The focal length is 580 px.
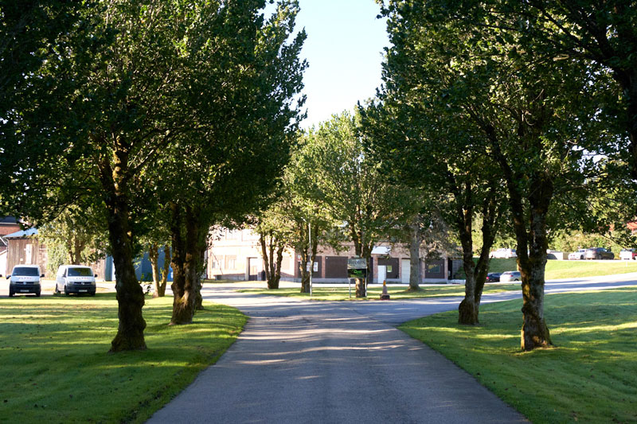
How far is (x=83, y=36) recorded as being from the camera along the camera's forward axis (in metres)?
10.9

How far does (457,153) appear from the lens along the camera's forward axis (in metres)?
16.7

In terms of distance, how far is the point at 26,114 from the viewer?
405 inches

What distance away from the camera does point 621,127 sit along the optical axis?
10.5 meters

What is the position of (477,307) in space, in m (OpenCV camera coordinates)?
(6.79, 4.08, 24.94)

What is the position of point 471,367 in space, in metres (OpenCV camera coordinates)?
(3.50, 3.56, 13.32)

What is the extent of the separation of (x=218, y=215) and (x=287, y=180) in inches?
909

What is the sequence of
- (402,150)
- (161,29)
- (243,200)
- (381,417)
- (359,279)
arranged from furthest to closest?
(359,279)
(243,200)
(402,150)
(161,29)
(381,417)

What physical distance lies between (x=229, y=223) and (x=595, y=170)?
66.7 feet

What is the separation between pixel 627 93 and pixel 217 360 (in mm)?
10679

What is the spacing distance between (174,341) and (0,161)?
32.8ft

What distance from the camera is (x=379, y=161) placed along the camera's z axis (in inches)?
845

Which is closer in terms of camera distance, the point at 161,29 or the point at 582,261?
the point at 161,29

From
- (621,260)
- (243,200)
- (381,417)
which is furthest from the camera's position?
(621,260)

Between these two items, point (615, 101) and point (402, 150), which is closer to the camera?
point (615, 101)

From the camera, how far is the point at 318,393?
10367 mm

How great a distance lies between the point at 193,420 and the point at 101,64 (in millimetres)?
8583

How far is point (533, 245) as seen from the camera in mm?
16516

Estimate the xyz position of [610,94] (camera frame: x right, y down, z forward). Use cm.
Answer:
(594, -240, 1188)

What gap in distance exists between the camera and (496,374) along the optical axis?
41.3ft

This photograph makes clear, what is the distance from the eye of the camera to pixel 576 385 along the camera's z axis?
1206 centimetres

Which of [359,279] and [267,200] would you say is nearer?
[267,200]

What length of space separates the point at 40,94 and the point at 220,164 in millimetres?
10101
